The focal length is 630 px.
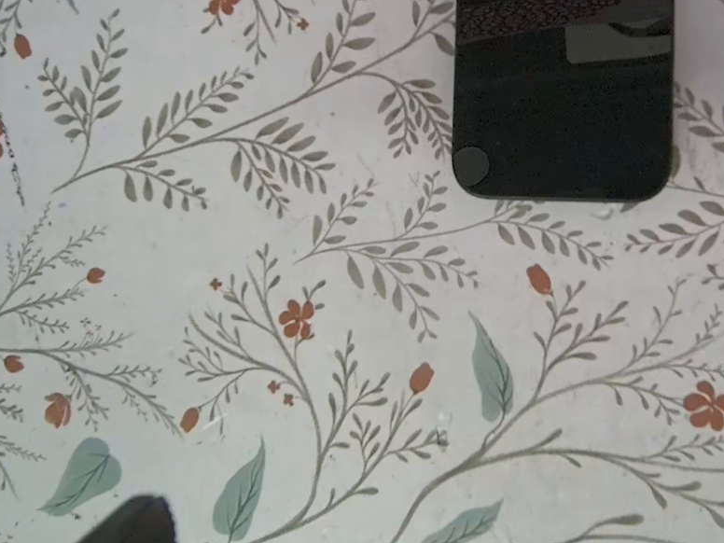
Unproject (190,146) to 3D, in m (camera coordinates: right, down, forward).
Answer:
(-0.061, -0.045, 0.244)

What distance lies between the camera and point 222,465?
24.4 cm

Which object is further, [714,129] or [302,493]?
[302,493]

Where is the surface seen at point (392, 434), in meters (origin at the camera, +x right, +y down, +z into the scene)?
(0.012, 0.050, 0.223)

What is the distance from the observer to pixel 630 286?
19.6cm

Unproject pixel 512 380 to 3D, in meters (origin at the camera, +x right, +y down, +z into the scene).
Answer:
(0.052, 0.033, 0.209)

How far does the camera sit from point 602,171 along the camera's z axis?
7.48 inches

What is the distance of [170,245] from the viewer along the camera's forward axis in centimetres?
24.8

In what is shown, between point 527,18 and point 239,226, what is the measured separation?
0.406 ft

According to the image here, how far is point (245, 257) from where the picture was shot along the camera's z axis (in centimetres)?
23.8

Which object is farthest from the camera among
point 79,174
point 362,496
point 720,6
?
point 79,174

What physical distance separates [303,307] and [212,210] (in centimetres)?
4.8

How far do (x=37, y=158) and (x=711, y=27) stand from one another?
253 mm

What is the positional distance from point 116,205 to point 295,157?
7.3 centimetres

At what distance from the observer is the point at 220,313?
24.2 cm

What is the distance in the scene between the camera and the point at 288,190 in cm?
23.2

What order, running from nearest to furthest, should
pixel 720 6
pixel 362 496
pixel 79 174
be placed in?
pixel 720 6 < pixel 362 496 < pixel 79 174

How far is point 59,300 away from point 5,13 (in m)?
0.110

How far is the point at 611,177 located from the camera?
0.189 meters

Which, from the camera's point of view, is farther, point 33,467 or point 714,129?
point 33,467

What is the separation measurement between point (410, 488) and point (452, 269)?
7.0cm

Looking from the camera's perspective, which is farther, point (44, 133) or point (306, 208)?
point (44, 133)

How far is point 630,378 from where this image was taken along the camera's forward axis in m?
0.197
